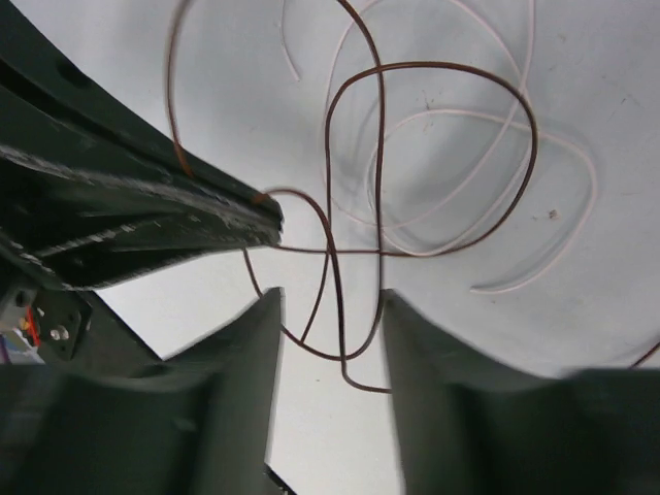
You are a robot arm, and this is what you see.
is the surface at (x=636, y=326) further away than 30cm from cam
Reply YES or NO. NO.
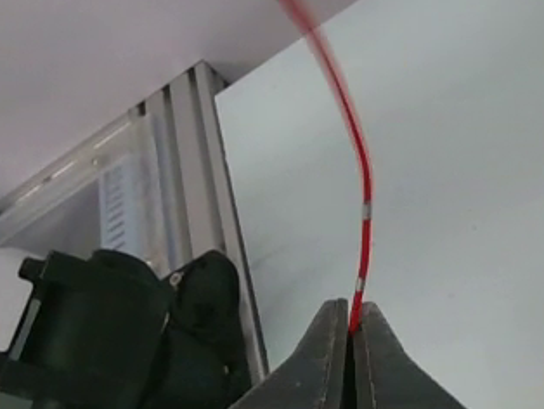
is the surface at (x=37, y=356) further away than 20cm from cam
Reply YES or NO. YES.
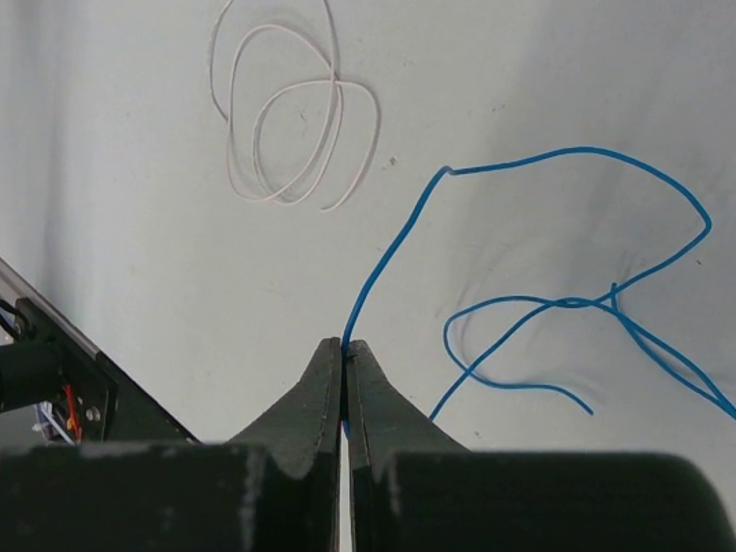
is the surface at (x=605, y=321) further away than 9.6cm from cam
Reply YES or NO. YES.
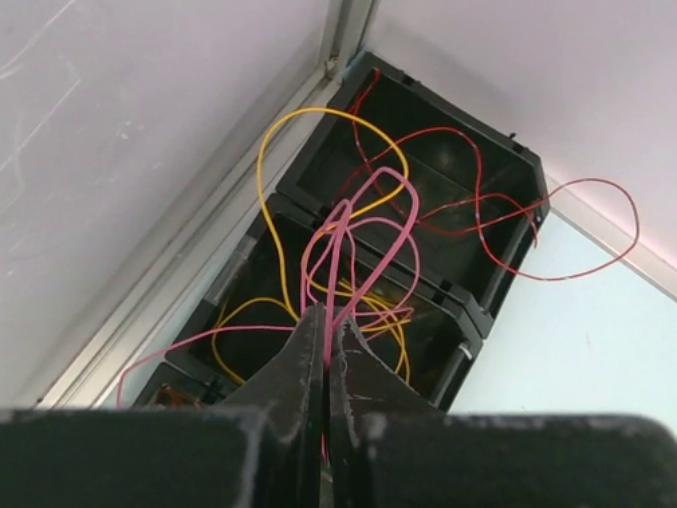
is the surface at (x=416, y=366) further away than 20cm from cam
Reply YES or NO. YES.
